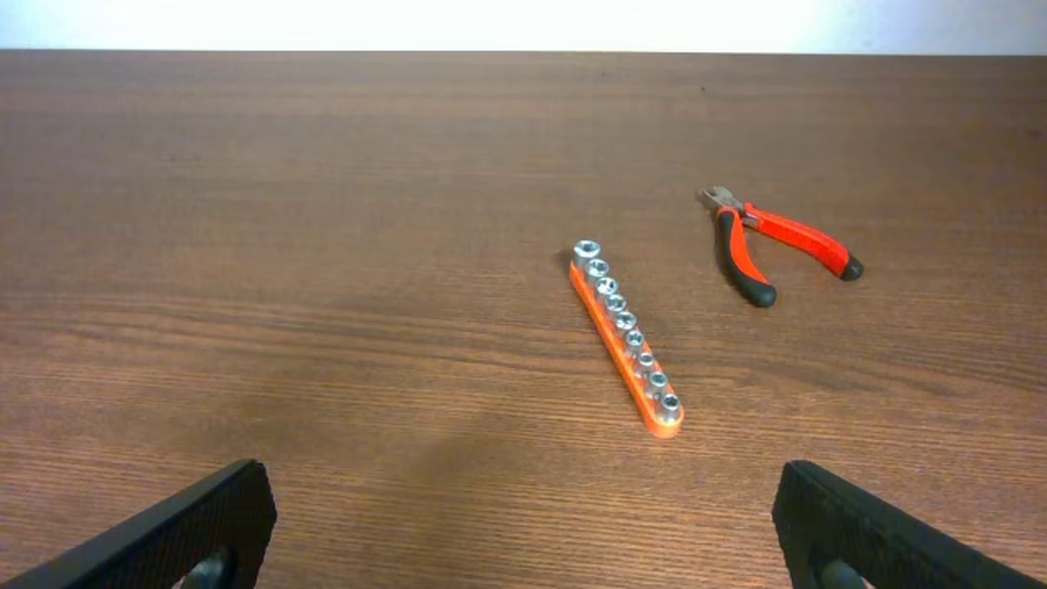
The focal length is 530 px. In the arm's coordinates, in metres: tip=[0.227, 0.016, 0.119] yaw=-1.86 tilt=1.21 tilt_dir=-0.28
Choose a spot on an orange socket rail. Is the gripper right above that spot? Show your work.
Orange socket rail: at (624, 341)
Going straight down, the gripper lands: below the image
Gap right in the image ≈ 0.050 m
Gap up in the image ≈ 0.131 m
Image right, in the arm's axes = (cos(yaw), sin(yaw)) = (cos(-1.86), sin(-1.86)) = (-0.285, -0.958)
Image up, in the arm's axes = (-sin(yaw), cos(yaw)) = (0.958, -0.285)
Move = gap right × image right + gap up × image up = 0.050 × (-0.285, -0.958) + 0.131 × (0.958, -0.285) = (0.111, -0.085) m
Target = tip + move = (0.227, 0.016) + (0.111, -0.085) = (0.338, -0.069) m
Distance to move = √(0.111² + (-0.085)²) = 0.140 m
Lined up (within 0.02 m)? 0.140 ≥ 0.02, so no
